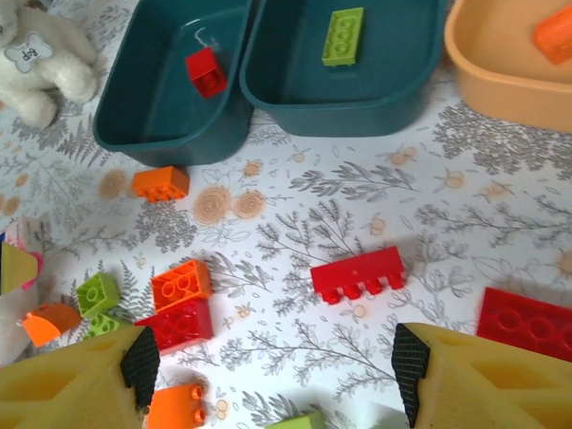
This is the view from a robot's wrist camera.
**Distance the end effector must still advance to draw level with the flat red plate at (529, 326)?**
94 millimeters

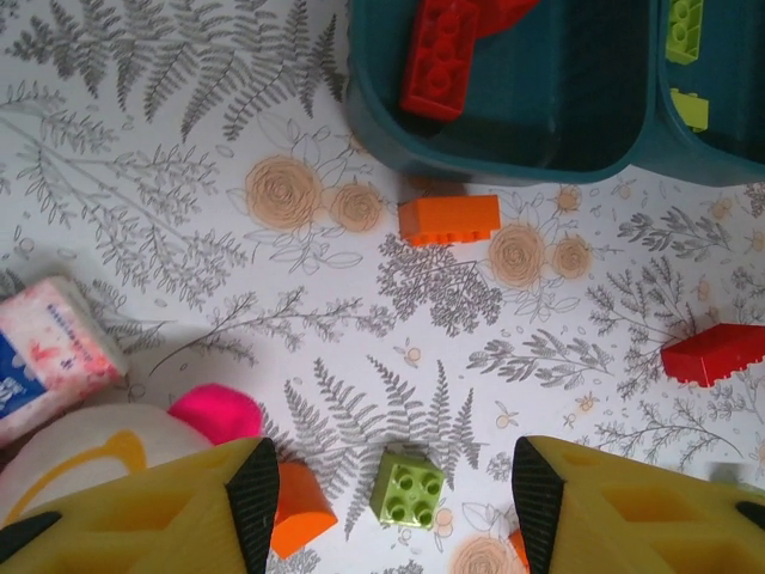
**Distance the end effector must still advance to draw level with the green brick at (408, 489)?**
104 millimeters

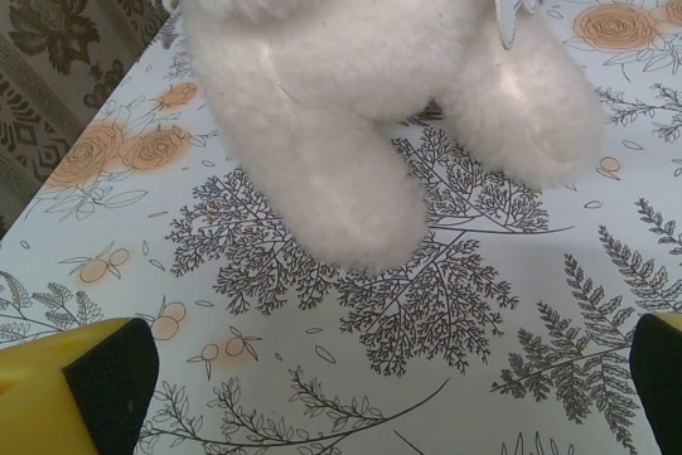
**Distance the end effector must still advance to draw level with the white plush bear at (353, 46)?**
66 millimeters

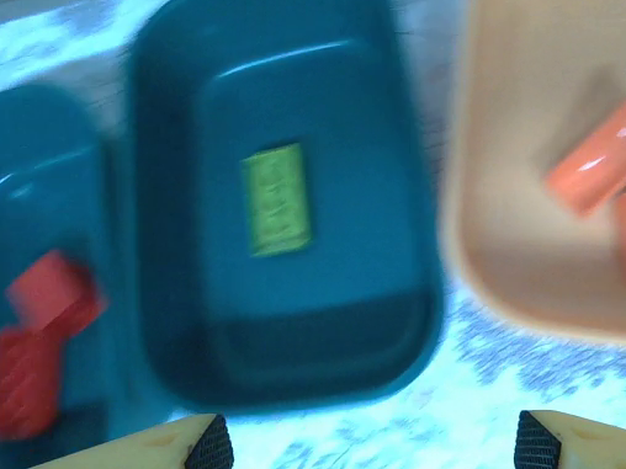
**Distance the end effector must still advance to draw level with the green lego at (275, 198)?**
214 millimeters

